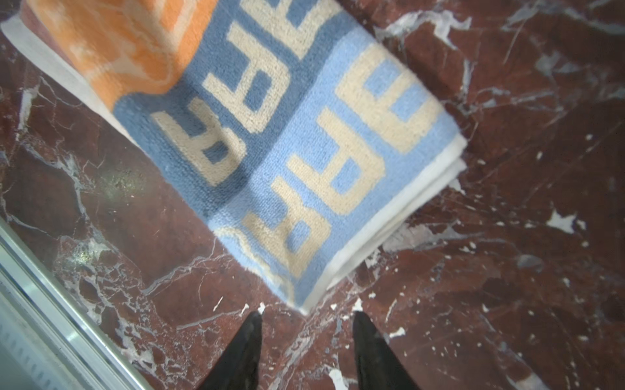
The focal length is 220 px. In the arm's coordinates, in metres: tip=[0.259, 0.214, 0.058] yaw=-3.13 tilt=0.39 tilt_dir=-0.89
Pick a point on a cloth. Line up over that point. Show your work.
Cloth: pixel (302, 141)
Where the gripper would land: (313, 289)
Error right in the picture ~ -0.006 m
Error up in the picture ~ 0.073 m
Picture right, in the arm's axes = (cos(yaw), sin(yaw)) = (cos(-3.13), sin(-3.13)) = (-1.000, -0.012)
Picture up, in the arm's axes = (-sin(yaw), cos(yaw)) = (0.012, -1.000)
Move = error right * picture right + error up * picture up = -0.006 * (-1.000, -0.012) + 0.073 * (0.012, -1.000) = (0.007, -0.073) m
Target = tip + move = (0.259, 0.214) + (0.007, -0.073) = (0.266, 0.141) m
Distance to move = sqrt(0.007**2 + (-0.073)**2) = 0.073 m
Lined up before the move (within 0.02 m)? 0.073 >= 0.02, so no
